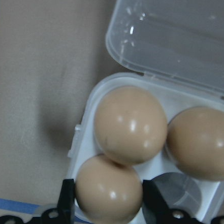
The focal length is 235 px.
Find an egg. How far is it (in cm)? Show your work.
Location: (108, 197)
Edge pixels: (75, 180), (139, 207)
Apparent span = √((139 - 75)² + (207 - 180)²) = 69 px
Physical span ≈ 3.9 cm
Depth = focal length · physical span / apparent span = 235 · 3.9 / 69 = 13.3 cm
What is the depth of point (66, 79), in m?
0.176
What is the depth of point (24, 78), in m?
0.178
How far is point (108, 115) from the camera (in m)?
0.122
